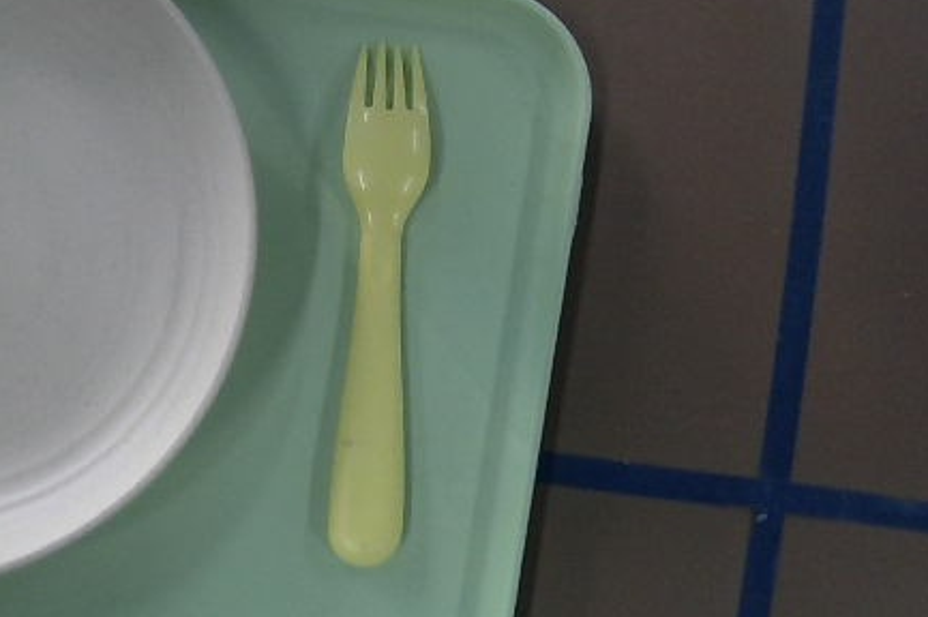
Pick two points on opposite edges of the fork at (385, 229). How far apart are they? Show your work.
True size ≈ 15.5 cm
Opposite edges: (371, 567), (393, 47)
Apparent size = √((393 - 371)² + (567 - 47)²) = 520 px
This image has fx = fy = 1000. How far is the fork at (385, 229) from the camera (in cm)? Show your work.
Depth = focal length · true size / apparent size = 1000 · 15.5 / 520 = 29.8 cm
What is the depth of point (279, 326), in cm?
29.7
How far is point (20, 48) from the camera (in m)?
0.287
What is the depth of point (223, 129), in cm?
27.5
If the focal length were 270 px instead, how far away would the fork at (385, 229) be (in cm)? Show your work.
Depth = focal length · true size / apparent size = 270 · 15.5 / 520 = 8.0 cm
